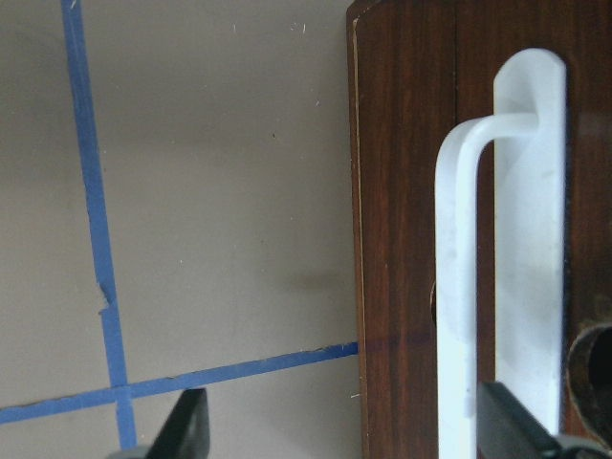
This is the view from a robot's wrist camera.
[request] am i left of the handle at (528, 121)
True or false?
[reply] true
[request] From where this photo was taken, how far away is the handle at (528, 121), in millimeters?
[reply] 141
